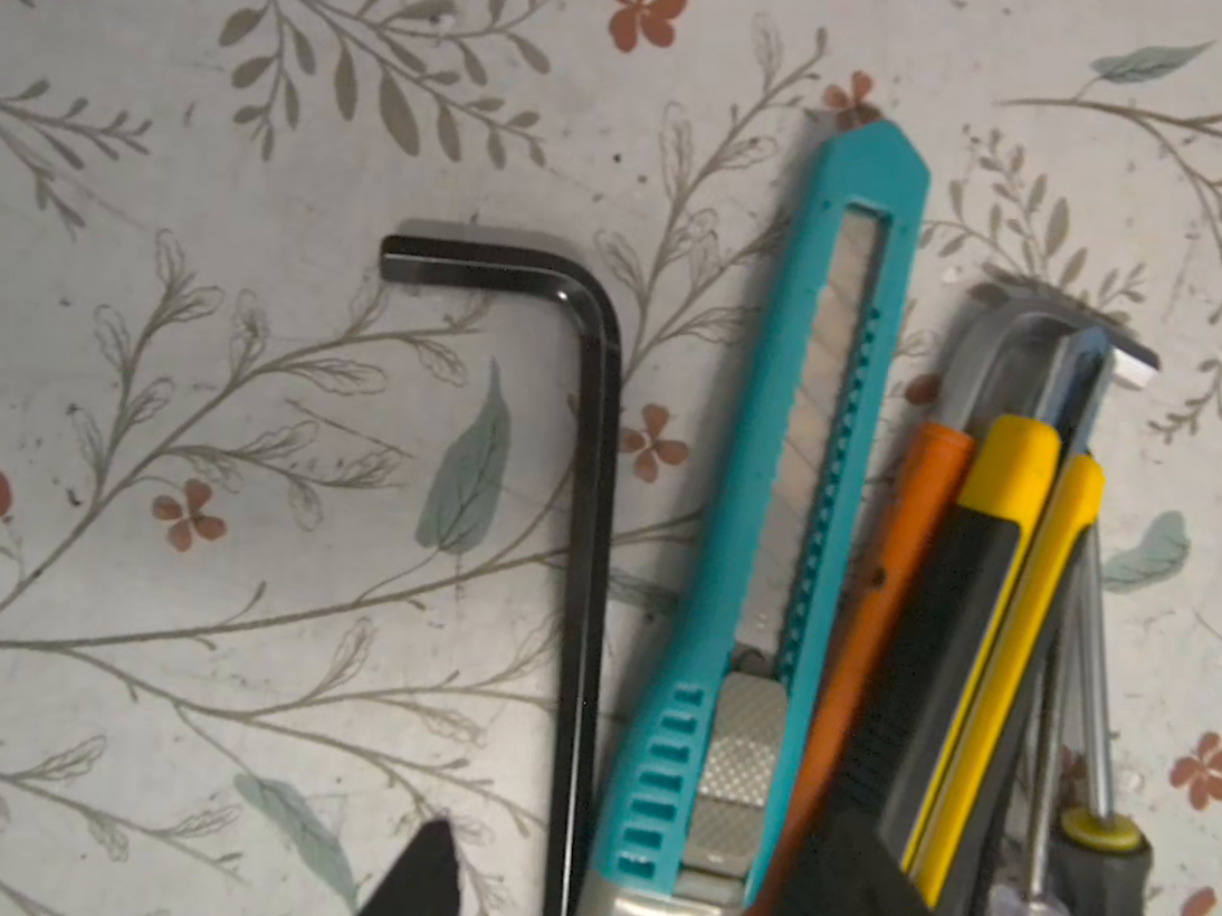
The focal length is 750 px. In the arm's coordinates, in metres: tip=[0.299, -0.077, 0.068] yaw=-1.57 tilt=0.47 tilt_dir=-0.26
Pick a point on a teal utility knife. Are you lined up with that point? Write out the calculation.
Teal utility knife: at (693, 811)
Where the gripper would land: (596, 705)
Offset right in the image: about 0.016 m
Offset up in the image: about -0.015 m
Image right, in the arm's axes = (cos(yaw), sin(yaw)) = (cos(-1.57), sin(-1.57)) = (0.001, -1.000)
Image up, in the arm's axes = (-sin(yaw), cos(yaw)) = (1.000, 0.001)
Move = offset right * image right + offset up * image up = 0.016 * (0.001, -1.000) + (-0.015) * (1.000, 0.001) = (-0.015, -0.016) m
Target = tip + move = (0.299, -0.077) + (-0.015, -0.016) = (0.284, -0.093) m
Length of the move = sqrt((-0.015)^2 + (-0.016)^2) = 0.022 m
Lined up (within 0.02 m)? 0.022 >= 0.02, so no
